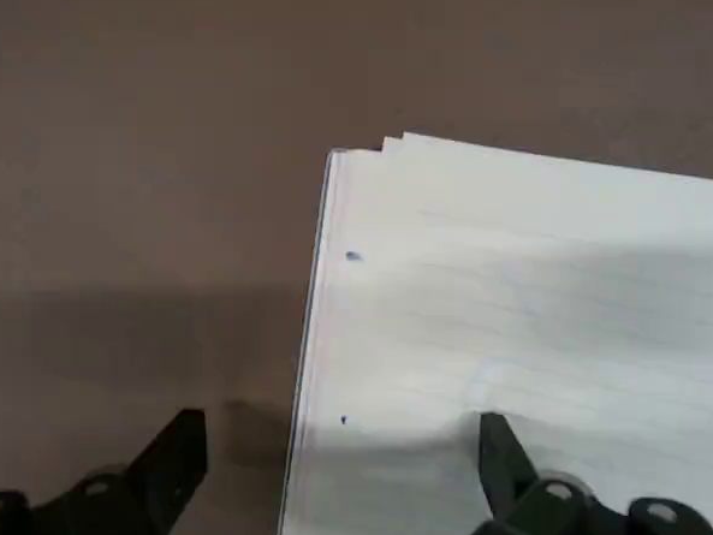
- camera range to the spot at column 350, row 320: 149 millimeters.
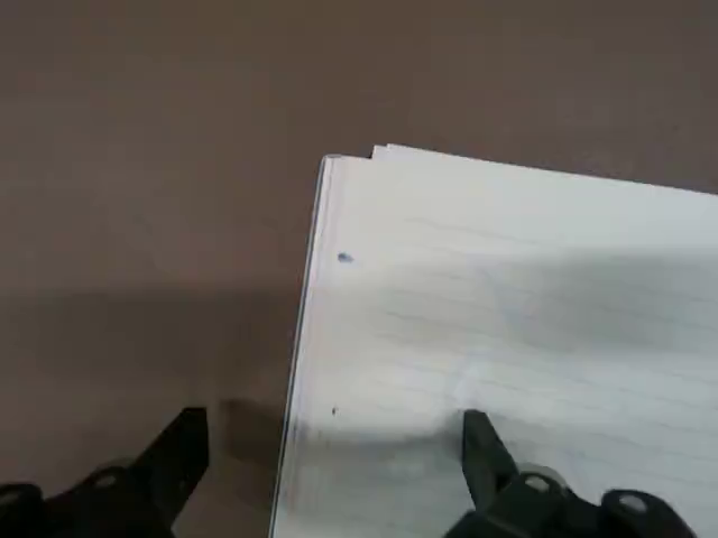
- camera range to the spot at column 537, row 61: 144 millimeters.
